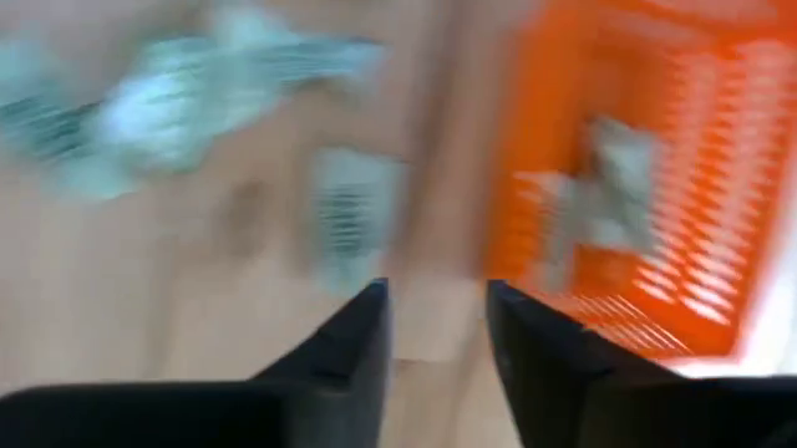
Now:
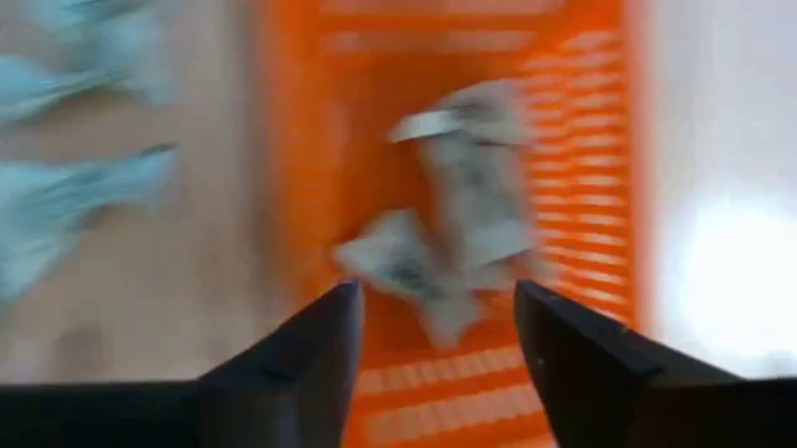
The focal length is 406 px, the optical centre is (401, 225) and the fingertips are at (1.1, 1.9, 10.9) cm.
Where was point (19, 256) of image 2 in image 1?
[233, 102]
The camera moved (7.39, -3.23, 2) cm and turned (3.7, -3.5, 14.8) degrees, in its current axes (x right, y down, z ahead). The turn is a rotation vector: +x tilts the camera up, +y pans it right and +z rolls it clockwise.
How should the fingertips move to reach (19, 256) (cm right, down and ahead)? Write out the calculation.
In image 1: (233, 102)
Lens distortion: small
Corrected for the turn = (233, 102) rotated by (-3.7, 3.5, -14.8) degrees = (242, 174)
Parallax in x = 242 - 19 = 223 px
Pixels from centre = 242 - 401 = -159 px
Depth = (focal length * move right - pixels from centre * move ahead) / parallax = (406 * 7.39 - (-159) * 2) / 223 = (3000.34 - (-318)) / 223 = 3318.34 / 223 = 14.9 cm
Right of the camera ~ -14.2 cm
Down from the camera ~ 1.2 cm
Offset = (right, down, depth) - fingertips = (-14.2, 1.2, 14.9) - (1.1, 1.9, 10.9) = (-15.3, -0.7, 4.0) cm
Would closing now pinch that exact spot? no
